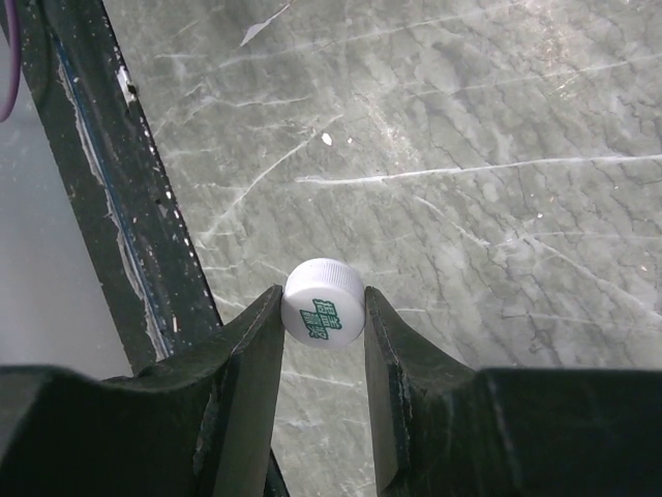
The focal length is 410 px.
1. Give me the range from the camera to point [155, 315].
32.8 cm
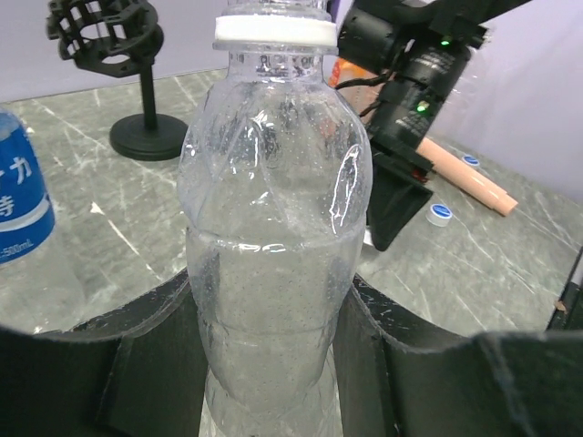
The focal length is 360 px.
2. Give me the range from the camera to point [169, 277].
33.8 cm
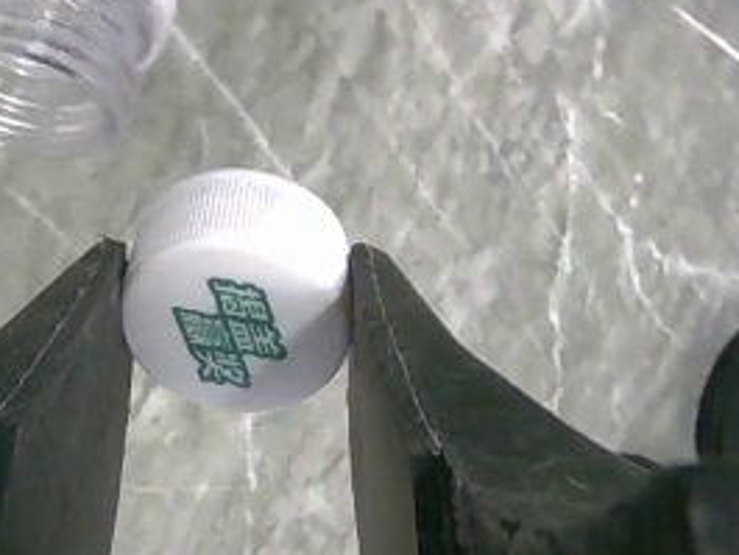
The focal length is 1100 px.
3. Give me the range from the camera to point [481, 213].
45.0 cm
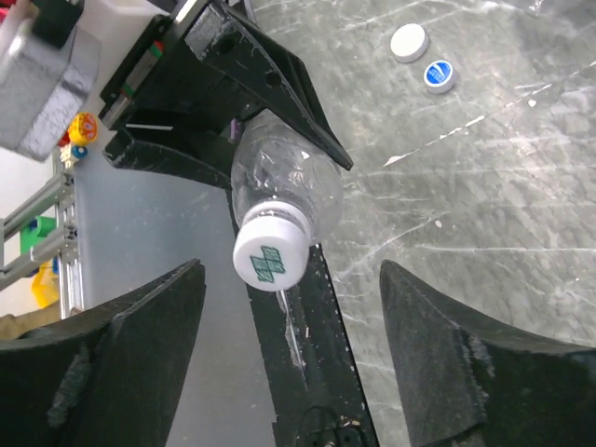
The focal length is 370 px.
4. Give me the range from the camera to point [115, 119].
17.7 cm
